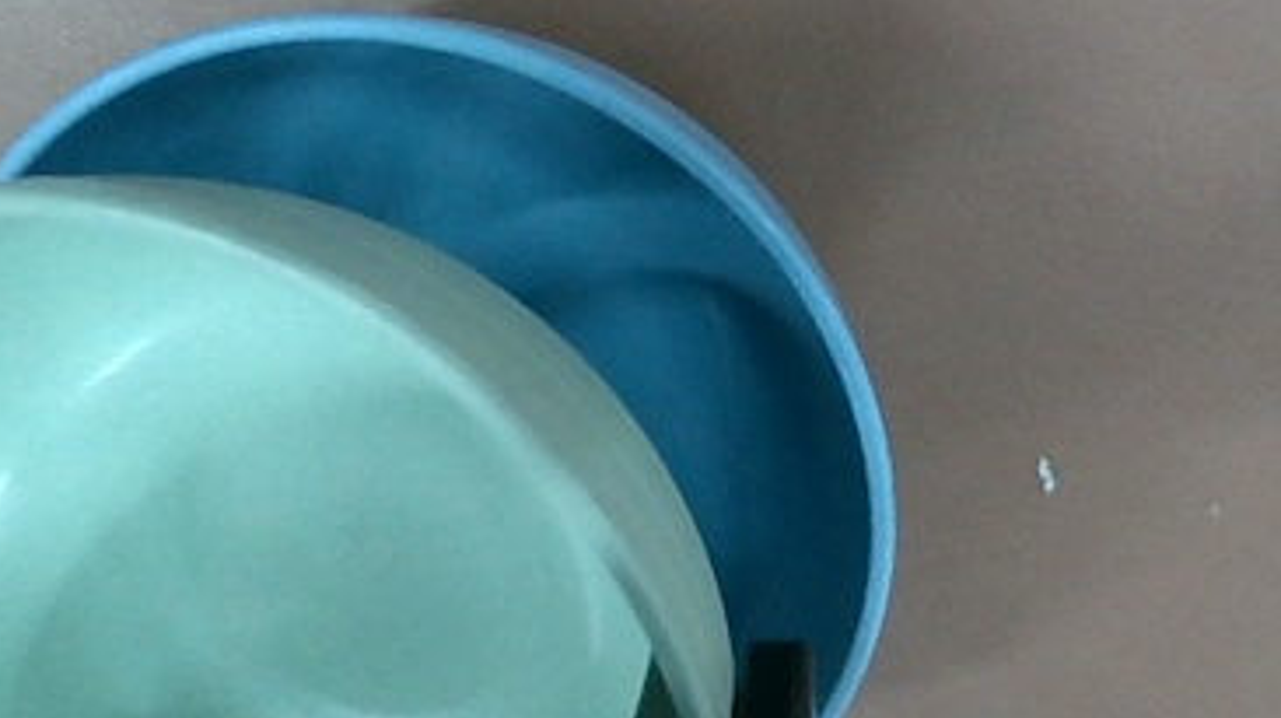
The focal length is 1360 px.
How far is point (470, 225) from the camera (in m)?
0.20
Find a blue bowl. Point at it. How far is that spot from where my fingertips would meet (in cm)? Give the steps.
Where the fingertips would meet: at (731, 716), depth ≈ 16.4 cm
Blue bowl: at (607, 260), depth ≈ 20.5 cm
Forward = object depth − fingertip depth = 20.5 − 16.4 = 4.1 cm
Right of the fingertips ≈ -2.1 cm
Down from the fingertips ≈ -5.4 cm
Total distance = √(forward² + right² + down²) = √(4.1² + (-2.1)² + (-5.4)²) = 7.1 cm
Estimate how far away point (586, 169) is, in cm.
20.0
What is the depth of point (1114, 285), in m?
0.21
